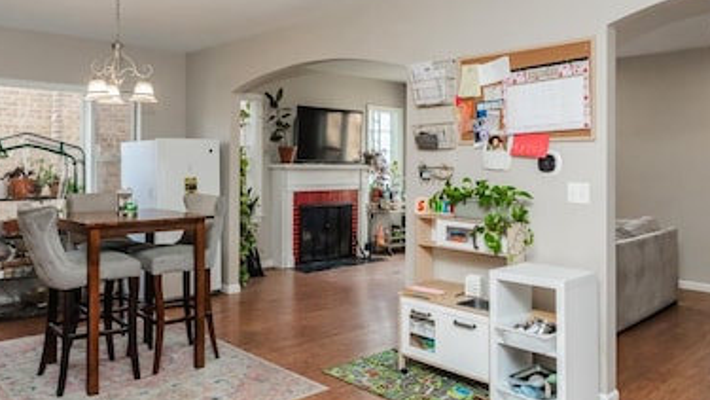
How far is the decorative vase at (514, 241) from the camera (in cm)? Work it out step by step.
Opposite edges: (520, 223), (511, 263)
Actual span ≈ 23.6 cm
Apparent span = √((520 - 511)² + (263 - 223)²) = 41 px
Focal length ≈ 610 px
Distance = focal length · actual span / apparent span = 610 · 23.6 / 41 = 351.1 cm
